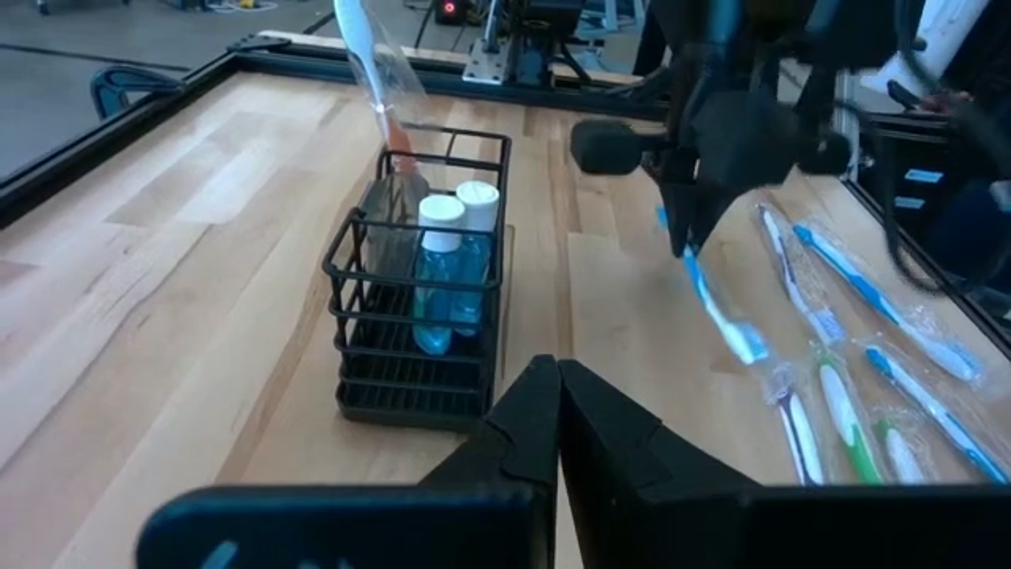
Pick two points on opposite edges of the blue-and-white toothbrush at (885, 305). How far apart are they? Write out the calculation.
Physical span ~ 17.9 cm
Endpoints: (795, 232), (977, 379)
Span in pixels = sqrt((977 - 795)**2 + (379 - 232)**2) = 234 px
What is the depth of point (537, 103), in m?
0.649
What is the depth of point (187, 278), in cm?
34.6
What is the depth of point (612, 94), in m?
0.649
